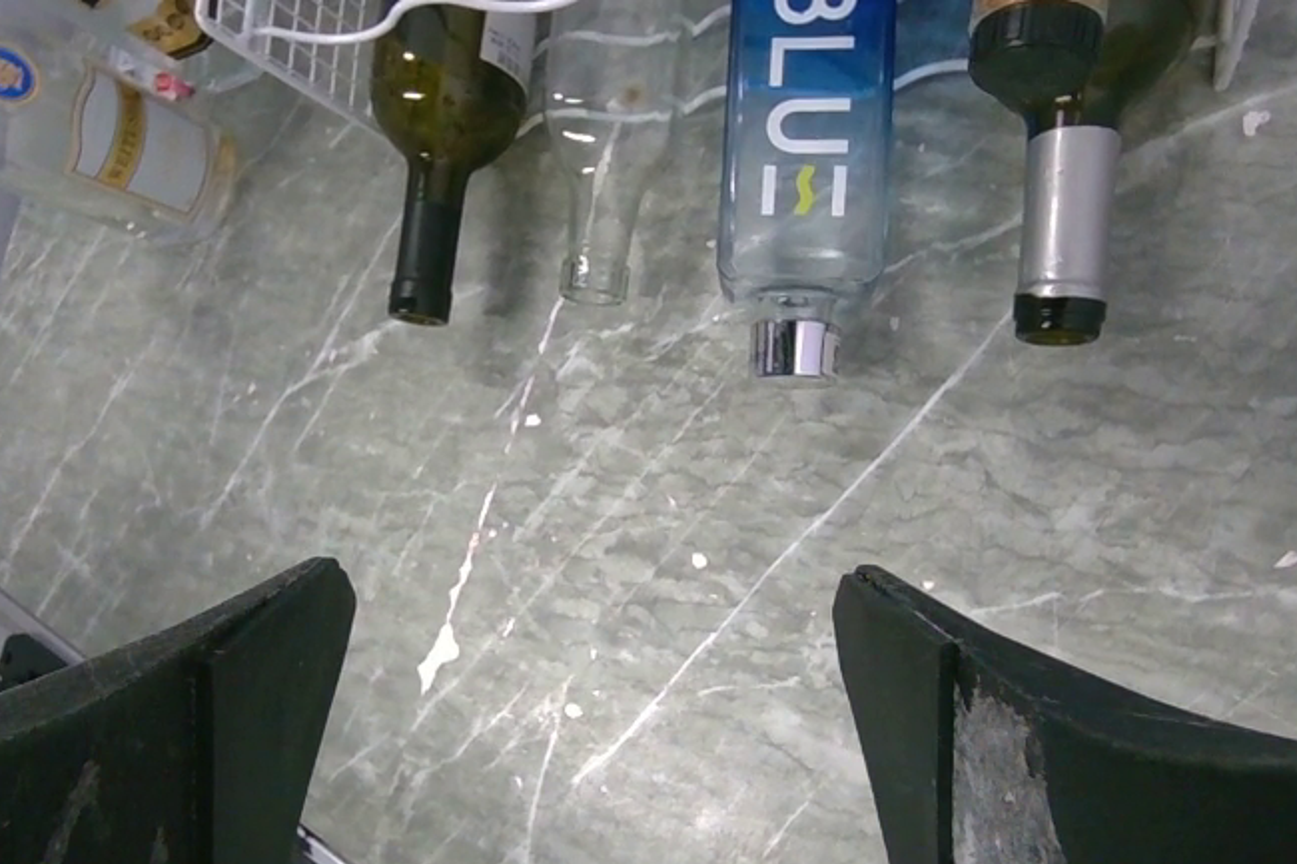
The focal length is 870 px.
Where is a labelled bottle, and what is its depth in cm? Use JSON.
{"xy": [811, 70], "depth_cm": 31.0}
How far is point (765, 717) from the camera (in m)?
0.37
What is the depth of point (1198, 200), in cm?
31.5
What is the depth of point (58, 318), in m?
0.62
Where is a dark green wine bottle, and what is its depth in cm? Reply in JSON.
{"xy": [451, 60], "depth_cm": 39.0}
